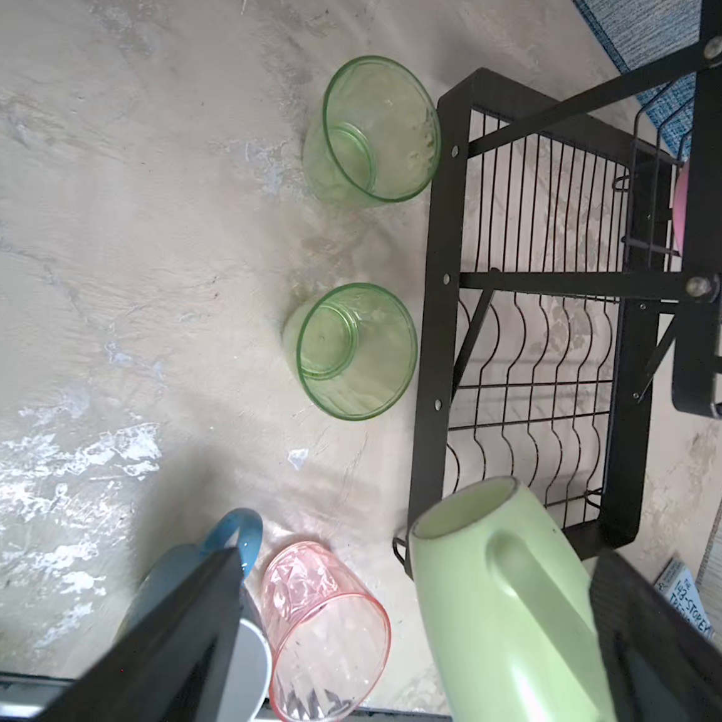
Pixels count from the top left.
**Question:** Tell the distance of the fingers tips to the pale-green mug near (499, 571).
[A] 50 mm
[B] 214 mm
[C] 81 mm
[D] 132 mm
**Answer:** [C] 81 mm

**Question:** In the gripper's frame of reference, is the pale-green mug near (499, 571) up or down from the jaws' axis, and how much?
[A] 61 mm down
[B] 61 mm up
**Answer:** [A] 61 mm down

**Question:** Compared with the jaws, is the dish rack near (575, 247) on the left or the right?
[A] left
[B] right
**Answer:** [B] right

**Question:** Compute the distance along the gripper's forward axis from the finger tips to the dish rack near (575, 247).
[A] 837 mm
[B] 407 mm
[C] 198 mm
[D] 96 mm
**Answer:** [B] 407 mm

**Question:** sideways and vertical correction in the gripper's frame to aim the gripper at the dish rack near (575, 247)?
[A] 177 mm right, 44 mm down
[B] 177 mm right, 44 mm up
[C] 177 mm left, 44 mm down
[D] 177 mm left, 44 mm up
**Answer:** [A] 177 mm right, 44 mm down

